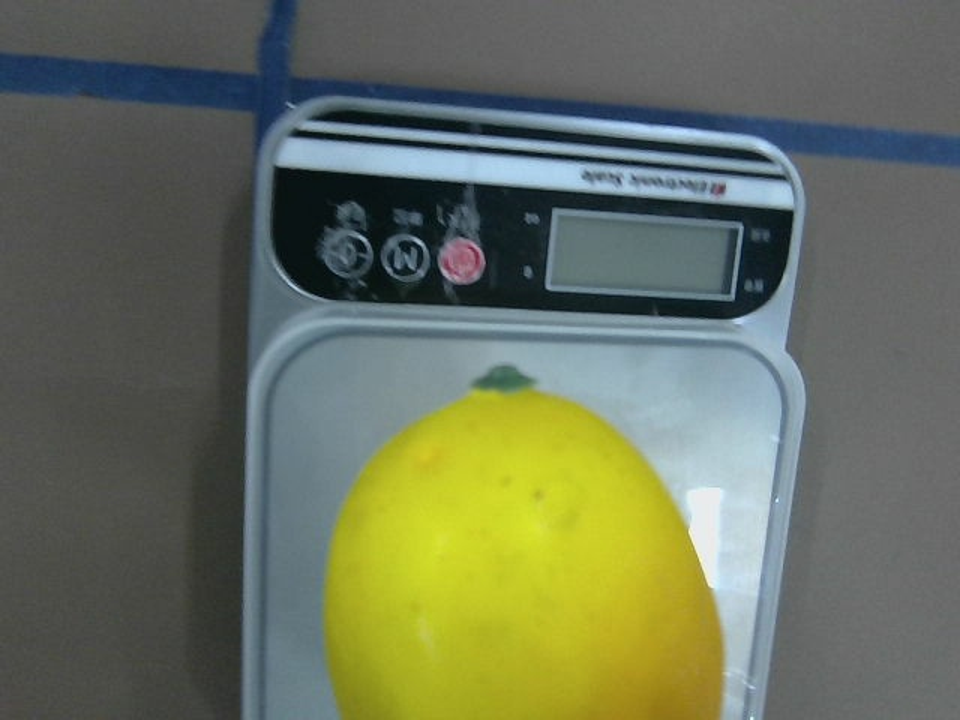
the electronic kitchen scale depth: 19 cm
